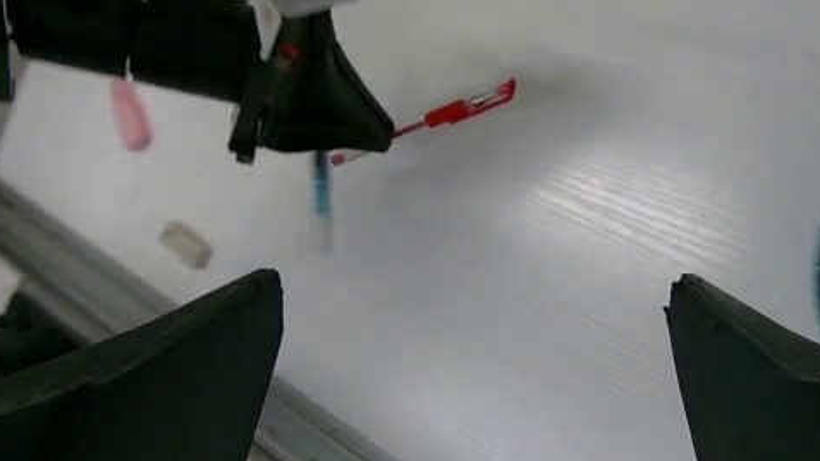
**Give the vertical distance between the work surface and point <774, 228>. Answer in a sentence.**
Point <774, 228> is 0.0 cm above the work surface.

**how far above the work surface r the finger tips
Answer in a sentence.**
The fingertips are 26.5 cm off the work surface.

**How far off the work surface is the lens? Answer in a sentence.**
The lens's height over the work surface is 39.5 cm.

